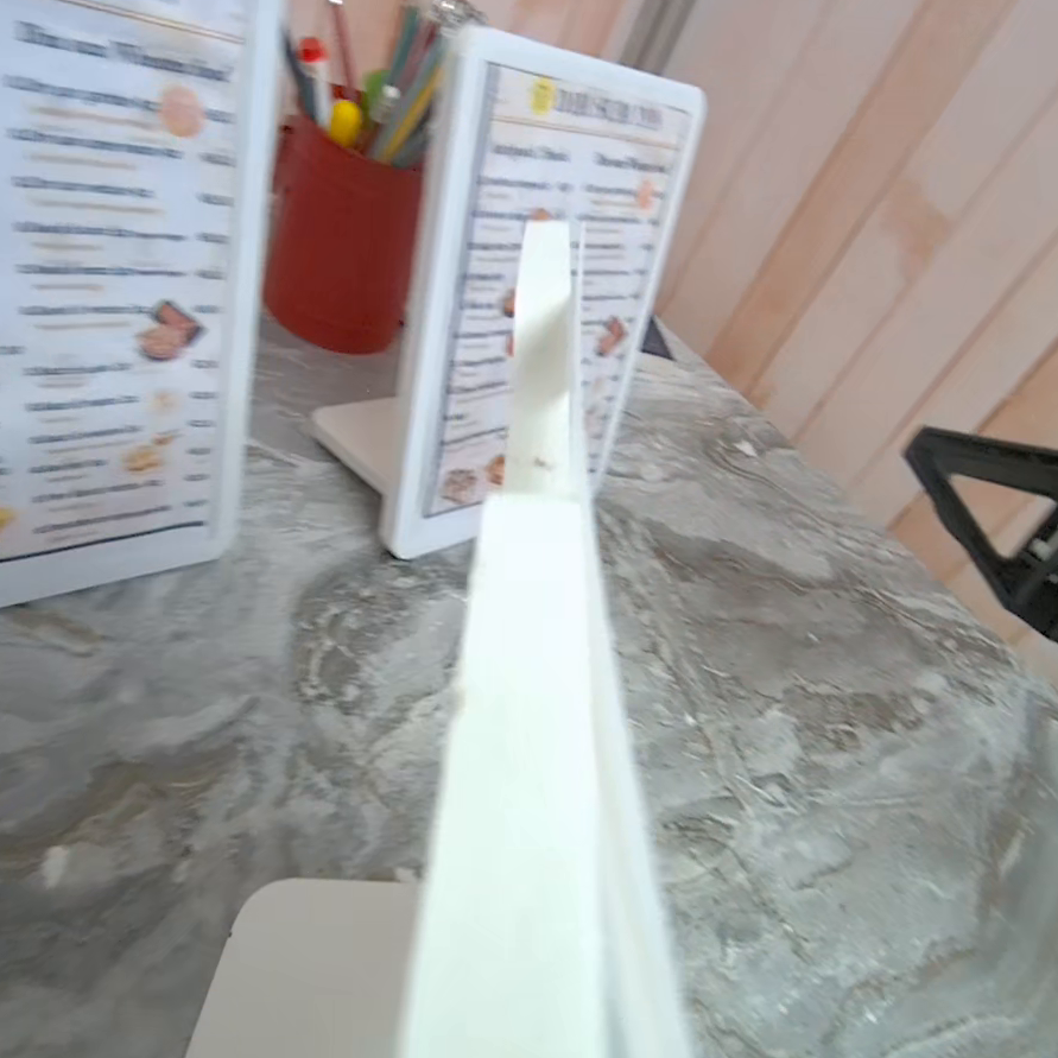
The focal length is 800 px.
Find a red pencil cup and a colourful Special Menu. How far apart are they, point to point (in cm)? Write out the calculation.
Red pencil cup: at (341, 258), depth ≈ 46.4 cm
Colourful Special Menu: at (585, 150), depth ≈ 36.0 cm
Difference in the image plane ≈ 13.4 cm
Depth difference = 46.4 - 36.0 = 10.4 cm
Total distance = sqrt(difference in the image plane^2 + depth difference^2) = sqrt(13.4^2 + 10.4^2) = 17.0 cm
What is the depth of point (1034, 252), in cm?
62.2
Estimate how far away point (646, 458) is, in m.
0.566
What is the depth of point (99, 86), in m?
0.233
